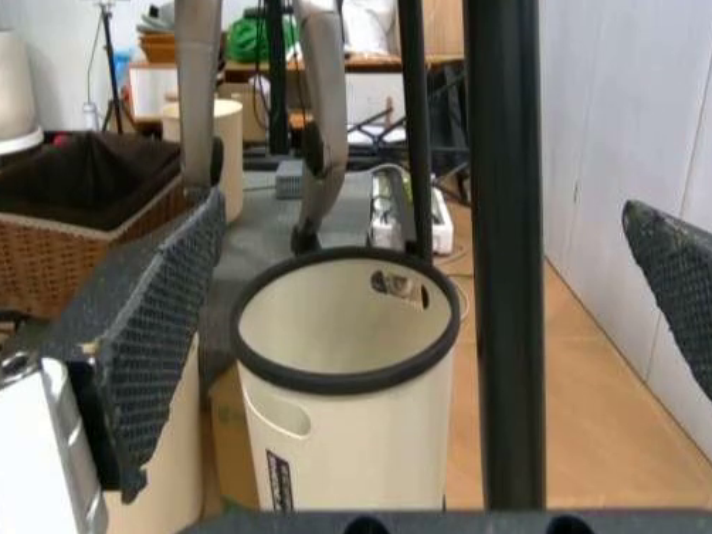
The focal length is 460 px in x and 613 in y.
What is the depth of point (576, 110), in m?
1.33
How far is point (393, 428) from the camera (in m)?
0.39
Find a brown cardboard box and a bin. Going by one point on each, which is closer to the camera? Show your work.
Brown cardboard box: at (229, 415), depth ≈ 71.2 cm
Bin: at (345, 333), depth ≈ 57.3 cm
Comparison: 57.3 < 71.2
Closer to the camera: bin
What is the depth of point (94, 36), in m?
2.54
